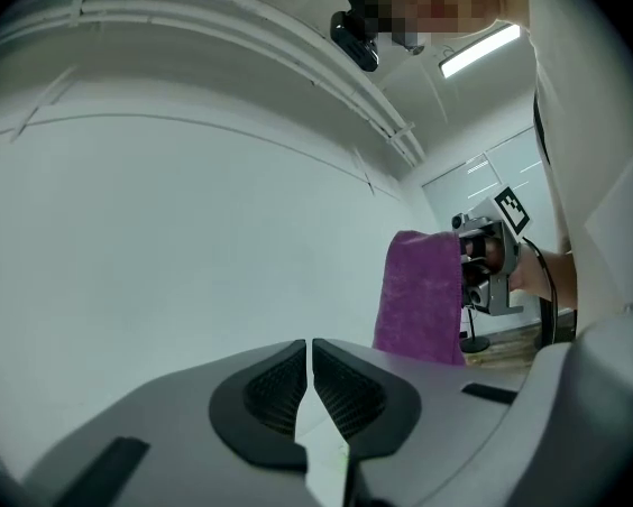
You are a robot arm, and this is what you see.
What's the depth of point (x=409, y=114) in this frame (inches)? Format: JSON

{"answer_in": 86.1}

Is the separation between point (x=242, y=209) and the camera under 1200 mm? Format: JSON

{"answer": true}

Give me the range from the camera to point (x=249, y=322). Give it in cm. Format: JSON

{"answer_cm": 50.1}

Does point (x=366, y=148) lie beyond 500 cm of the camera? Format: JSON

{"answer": false}

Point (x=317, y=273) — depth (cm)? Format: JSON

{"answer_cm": 76.1}

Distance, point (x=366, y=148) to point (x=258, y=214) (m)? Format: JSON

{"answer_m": 2.134}

